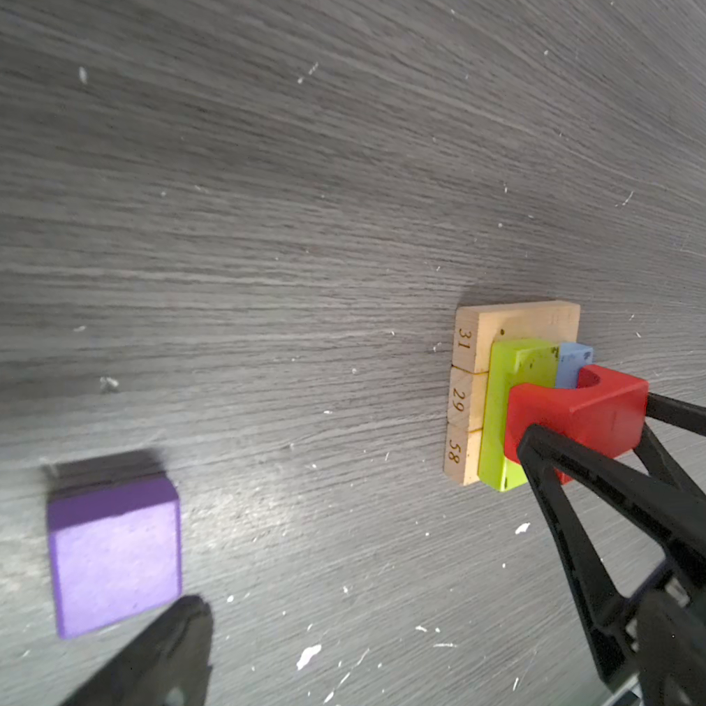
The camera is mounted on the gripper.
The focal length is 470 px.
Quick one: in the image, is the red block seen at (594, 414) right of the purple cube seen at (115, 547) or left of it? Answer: Right.
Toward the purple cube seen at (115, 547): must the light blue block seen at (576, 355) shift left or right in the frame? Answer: Left.
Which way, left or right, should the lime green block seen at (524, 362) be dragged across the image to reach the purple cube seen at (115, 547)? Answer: Left.
